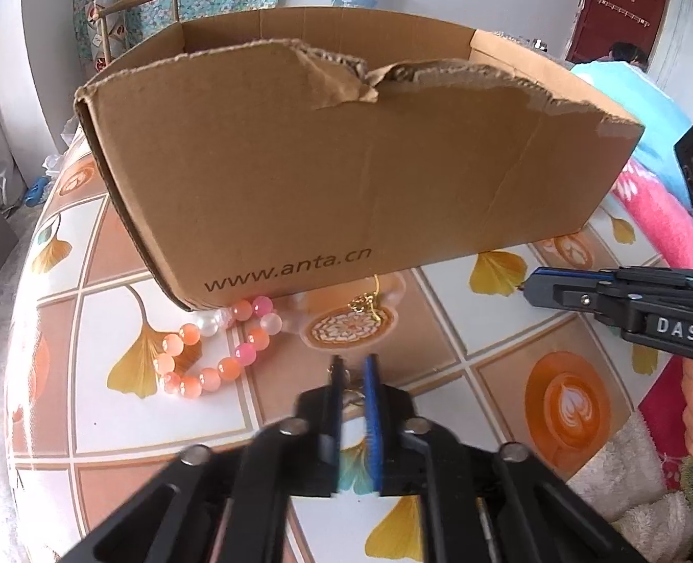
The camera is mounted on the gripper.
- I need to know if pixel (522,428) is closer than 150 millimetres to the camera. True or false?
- True.
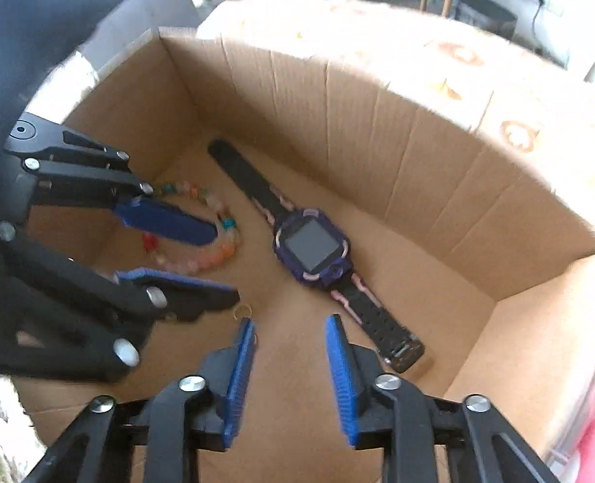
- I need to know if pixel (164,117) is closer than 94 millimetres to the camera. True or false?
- False.
